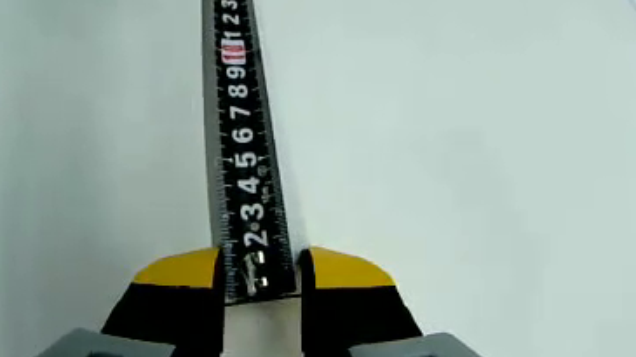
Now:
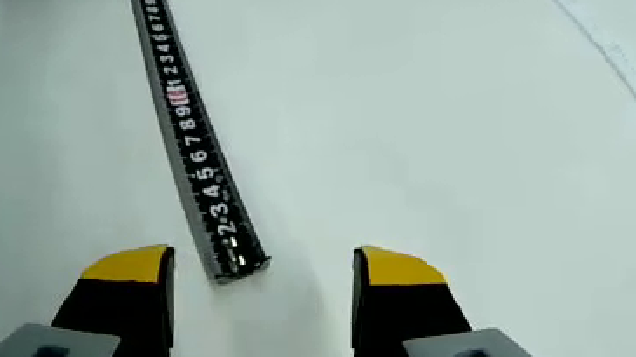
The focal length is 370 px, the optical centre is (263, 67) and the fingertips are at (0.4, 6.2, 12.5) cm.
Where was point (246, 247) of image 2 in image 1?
[274, 268]
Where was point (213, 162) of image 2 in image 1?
[259, 147]
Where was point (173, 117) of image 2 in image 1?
[221, 78]
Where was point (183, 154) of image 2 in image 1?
[224, 128]
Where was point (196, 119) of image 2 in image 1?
[249, 86]
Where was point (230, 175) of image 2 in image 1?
[277, 166]
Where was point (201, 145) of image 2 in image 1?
[249, 121]
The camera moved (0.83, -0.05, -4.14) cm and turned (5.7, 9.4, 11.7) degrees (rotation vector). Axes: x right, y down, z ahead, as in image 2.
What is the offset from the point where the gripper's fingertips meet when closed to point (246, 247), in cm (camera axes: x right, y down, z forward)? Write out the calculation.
Match in image 1: (274, 268)
Lens distortion: noticeable, but triangulation still works here
With the camera's turn undone = (274, 268) rotated by (-5.7, -9.4, -11.7) degrees = (259, 318)
Shift in y = 318 - 247 = 71 px
Pixels from centre = 318 - 67 = 251 px
Depth = (focal length * move down - pixels from centre * move ahead) / shift = (370 * (-0.05) - 251 * (-4.14)) / 71 = (-18.5 - (-1039.14)) / 71 = 1020.64 / 71 = 14.4 cm
Right of the camera: about -0.7 cm
Down from the camera: about 7.7 cm
From the fingertips = (right, down, depth) - fingertips = (-0.7, 7.7, 14.4) - (0.4, 6.2, 12.5) = (-1.1, 1.5, 1.9) cm
Between the fingers? no
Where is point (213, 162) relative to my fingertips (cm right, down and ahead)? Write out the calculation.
Match in image 1: (259, 147)
Lens distortion: too large to triangulate
Estimated depth: about 17.9 cm
Right of the camera: about -2.5 cm
Down from the camera: about 4.8 cm
From the fingertips = (right, down, depth) - fingertips = (-2.5, 4.8, 17.9) - (0.4, 6.2, 12.5) = (-2.9, -1.4, 5.4) cm
Between the fingers? no
